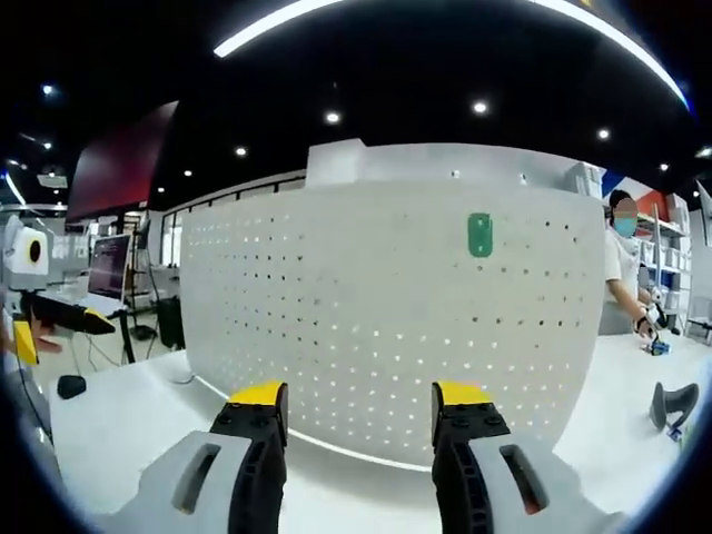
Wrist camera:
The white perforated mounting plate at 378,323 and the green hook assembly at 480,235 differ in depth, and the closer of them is the green hook assembly.
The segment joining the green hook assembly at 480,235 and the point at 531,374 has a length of 16 cm.
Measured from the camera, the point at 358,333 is 26 cm away.
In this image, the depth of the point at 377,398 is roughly 25 cm.
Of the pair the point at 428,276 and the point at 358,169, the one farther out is the point at 358,169.
